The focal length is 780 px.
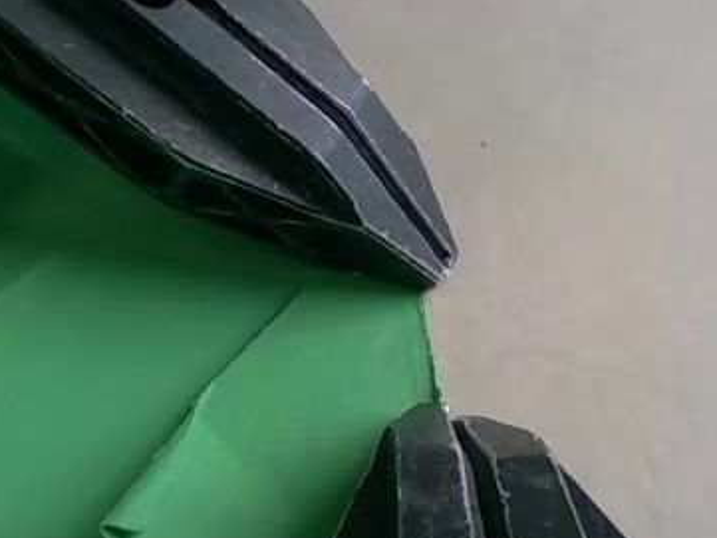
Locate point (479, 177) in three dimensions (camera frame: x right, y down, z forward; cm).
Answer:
(2.0, -1.5, 13.0)

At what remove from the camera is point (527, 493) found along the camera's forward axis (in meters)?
0.07

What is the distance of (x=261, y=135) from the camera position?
0.10 metres

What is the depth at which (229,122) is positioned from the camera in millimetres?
104

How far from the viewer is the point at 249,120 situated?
0.10 meters

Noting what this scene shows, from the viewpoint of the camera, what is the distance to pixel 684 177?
128 mm

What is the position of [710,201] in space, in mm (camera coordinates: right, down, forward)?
(57, -11, 124)

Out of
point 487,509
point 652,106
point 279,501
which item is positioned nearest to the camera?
point 487,509

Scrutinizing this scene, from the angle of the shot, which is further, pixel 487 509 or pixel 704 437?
pixel 704 437

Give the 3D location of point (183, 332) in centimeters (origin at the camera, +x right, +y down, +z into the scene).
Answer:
(-2.5, 0.9, 11.3)

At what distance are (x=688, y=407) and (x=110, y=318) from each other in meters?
0.08

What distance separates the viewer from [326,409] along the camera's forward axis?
0.340 ft

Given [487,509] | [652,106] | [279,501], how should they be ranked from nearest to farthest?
1. [487,509]
2. [279,501]
3. [652,106]

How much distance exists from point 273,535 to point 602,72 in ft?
0.33

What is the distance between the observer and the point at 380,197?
0.11 m

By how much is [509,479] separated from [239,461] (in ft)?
0.13

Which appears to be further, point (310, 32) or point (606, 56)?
point (606, 56)

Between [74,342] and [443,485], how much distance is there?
0.212ft

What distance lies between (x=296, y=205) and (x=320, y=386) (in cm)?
2.5

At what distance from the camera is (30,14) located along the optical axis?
0.10 meters

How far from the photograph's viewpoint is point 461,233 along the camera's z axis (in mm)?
121
